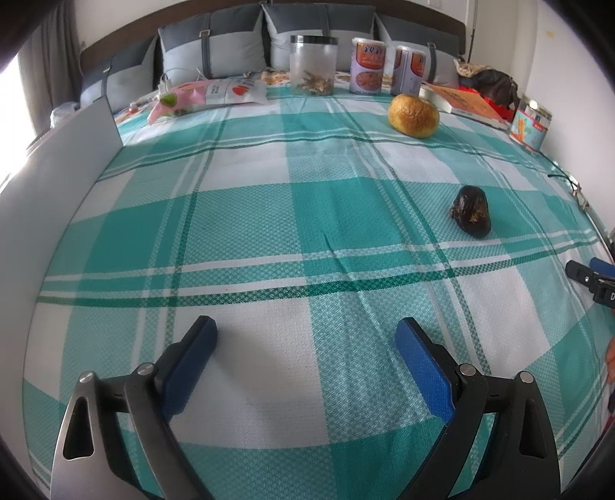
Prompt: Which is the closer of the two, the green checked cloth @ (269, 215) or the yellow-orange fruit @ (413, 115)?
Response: the green checked cloth

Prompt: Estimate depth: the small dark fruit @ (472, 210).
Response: 14.3 centimetres

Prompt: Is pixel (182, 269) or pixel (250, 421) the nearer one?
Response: pixel (250, 421)

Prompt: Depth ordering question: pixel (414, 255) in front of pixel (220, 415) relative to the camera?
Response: nope

